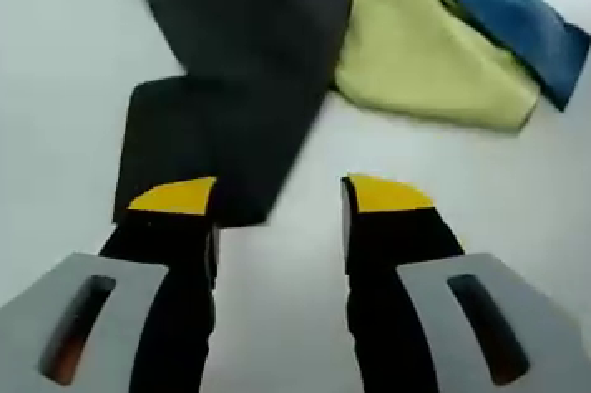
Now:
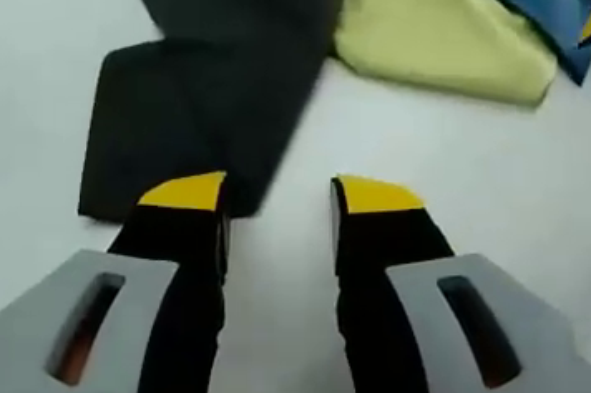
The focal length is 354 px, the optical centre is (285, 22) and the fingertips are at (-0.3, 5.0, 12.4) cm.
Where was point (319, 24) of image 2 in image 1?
[322, 60]
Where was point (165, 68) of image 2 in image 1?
[186, 100]
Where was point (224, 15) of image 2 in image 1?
[239, 54]
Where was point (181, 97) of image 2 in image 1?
[201, 126]
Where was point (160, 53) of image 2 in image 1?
[183, 89]
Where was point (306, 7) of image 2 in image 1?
[310, 45]
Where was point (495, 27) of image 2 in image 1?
[481, 62]
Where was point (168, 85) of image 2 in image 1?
[189, 115]
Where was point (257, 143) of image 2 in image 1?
[267, 168]
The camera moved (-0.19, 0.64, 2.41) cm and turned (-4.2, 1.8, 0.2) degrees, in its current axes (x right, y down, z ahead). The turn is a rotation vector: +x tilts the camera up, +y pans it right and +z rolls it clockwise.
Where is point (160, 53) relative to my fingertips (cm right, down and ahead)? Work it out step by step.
In image 1: (183, 89)
Lens distortion: too large to triangulate
Depth by eye: about 16.1 cm
Right of the camera: about -6.0 cm
Down from the camera: about 1.5 cm
From the fingertips = (right, down, depth) - fingertips = (-6.0, 1.5, 16.1) - (-0.3, 5.0, 12.4) = (-5.7, -3.5, 3.7) cm
Would the fingertips close on that exact spot? no
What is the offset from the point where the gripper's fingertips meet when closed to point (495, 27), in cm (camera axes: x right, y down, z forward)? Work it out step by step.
In image 1: (481, 62)
Lens distortion: too large to triangulate
Depth by eye: about 15.7 cm
Right of the camera: about 10.7 cm
Down from the camera: about 0.2 cm
From the fingertips = (right, down, depth) - fingertips = (10.7, 0.2, 15.7) - (-0.3, 5.0, 12.4) = (11.0, -4.8, 3.3) cm
Would the fingertips close on that exact spot? no
